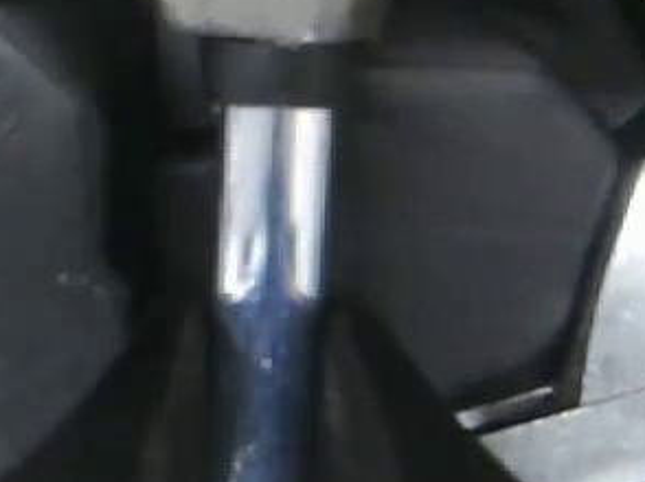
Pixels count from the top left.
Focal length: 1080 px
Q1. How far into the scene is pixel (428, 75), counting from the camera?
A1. 11.7 centimeters

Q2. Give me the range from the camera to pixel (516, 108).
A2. 11.8 centimeters

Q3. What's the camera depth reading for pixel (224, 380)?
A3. 11.1 centimeters

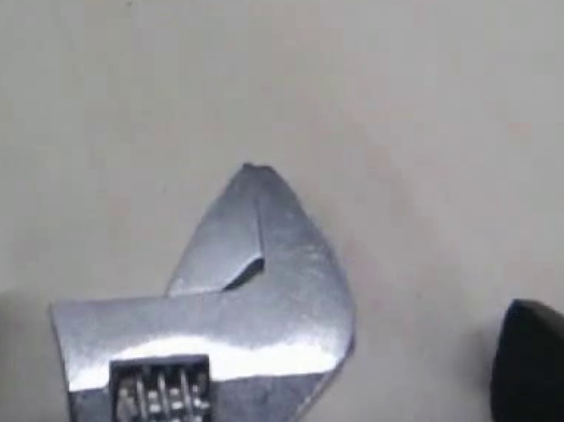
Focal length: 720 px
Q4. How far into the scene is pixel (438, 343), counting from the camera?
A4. 13.1 centimeters

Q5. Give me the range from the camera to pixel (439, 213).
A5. 13.9 centimeters

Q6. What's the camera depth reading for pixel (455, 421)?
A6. 12.8 centimeters

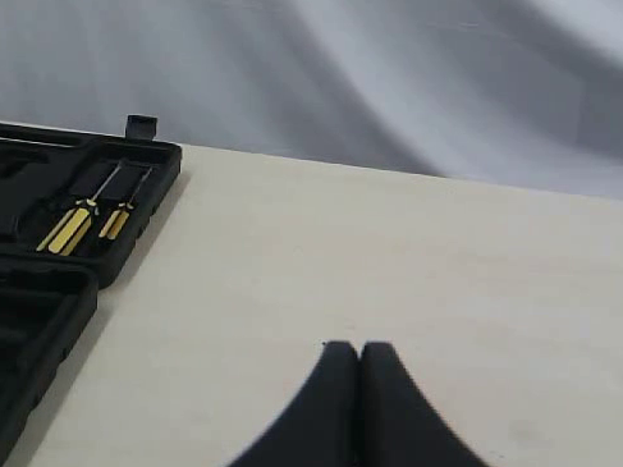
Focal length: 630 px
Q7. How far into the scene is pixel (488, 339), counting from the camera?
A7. 44.4 centimeters

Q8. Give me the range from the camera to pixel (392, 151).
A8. 107.5 centimeters

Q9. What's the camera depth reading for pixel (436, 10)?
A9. 94.8 centimeters

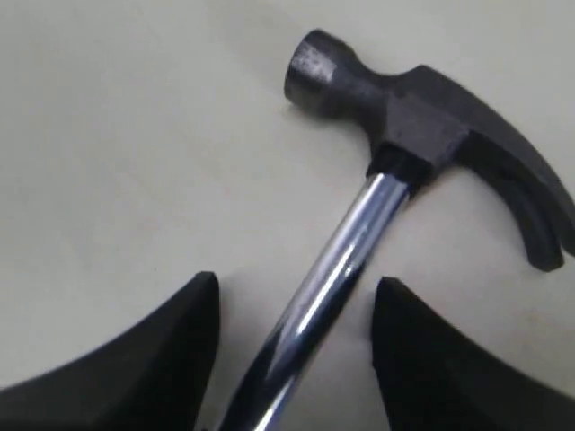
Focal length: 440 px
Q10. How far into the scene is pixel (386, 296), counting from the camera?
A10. 10.7 centimeters

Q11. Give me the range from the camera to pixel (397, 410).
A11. 9.8 centimeters

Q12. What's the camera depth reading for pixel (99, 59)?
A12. 15.9 centimeters

